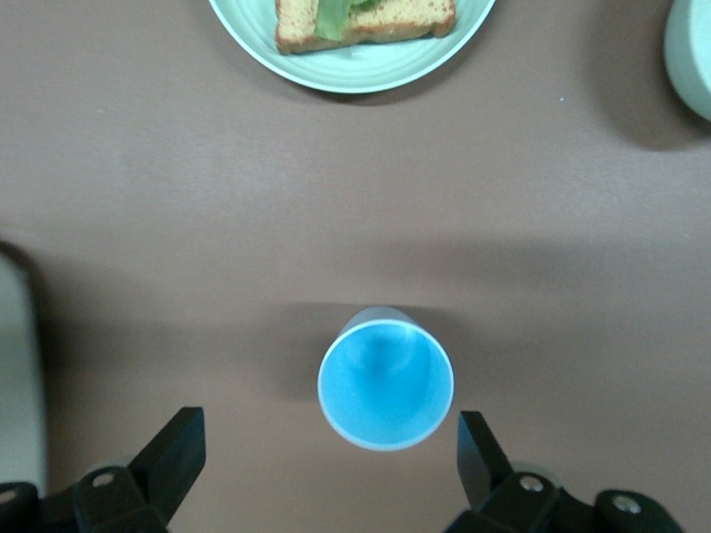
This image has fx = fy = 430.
i need the depth for the blue cup near (386, 378)

326 mm

What's the sideways correction so the jaws line up with the blue cup near (386, 378)?

30 mm to the right

